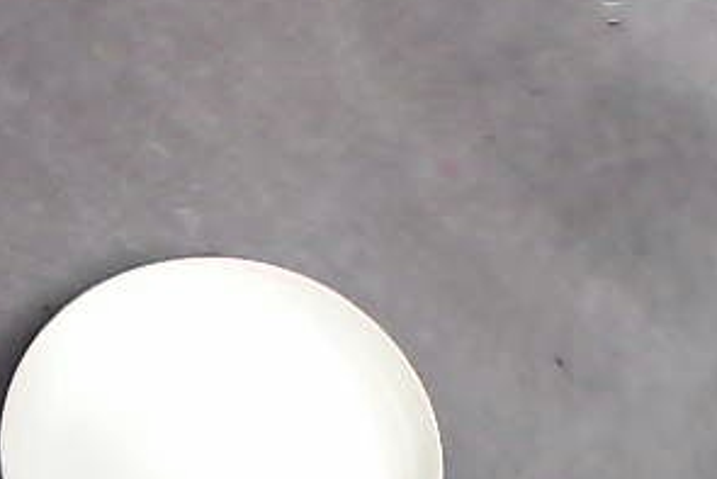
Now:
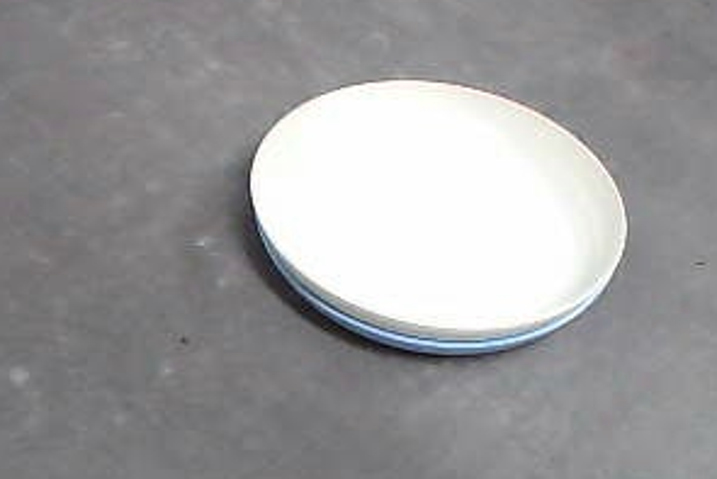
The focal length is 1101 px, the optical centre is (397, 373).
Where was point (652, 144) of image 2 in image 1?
[470, 303]
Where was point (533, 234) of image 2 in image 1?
[339, 458]
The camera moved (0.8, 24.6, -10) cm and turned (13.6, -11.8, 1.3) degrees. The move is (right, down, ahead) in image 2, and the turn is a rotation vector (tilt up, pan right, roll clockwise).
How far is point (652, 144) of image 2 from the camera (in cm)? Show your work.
In image 1: (470, 303)
Lens distortion: small
Without the rotation = (470, 303) rotated by (-13.6, 11.8, -1.3) degrees = (709, 565)
Disparity in y = 565 - 144 = 421 px
Pixels from centre = 565 - 373 = 192 px
Depth = (focal length * move down - pixels from centre * move ahead) / disparity = (1101 * 24.6 - 192 * (-10)) / 421 = (27084.6 - (-1920)) / 421 = 29004.6 / 421 = 68.9 cm
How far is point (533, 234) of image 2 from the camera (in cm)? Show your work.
In image 1: (339, 458)
Lens distortion: small
Without the rotation = (339, 458) rotated by (-13.6, 11.8, -1.3) degrees = (576, 733)
Disparity in y = 733 - 234 = 499 px
Pixels from centre = 733 - 373 = 360 px
Depth = (focal length * move down - pixels from centre * move ahead) / disparity = (1101 * 24.6 - 360 * (-10)) / 499 = (27084.6 - (-3600)) / 499 = 30684.6 / 499 = 61.5 cm
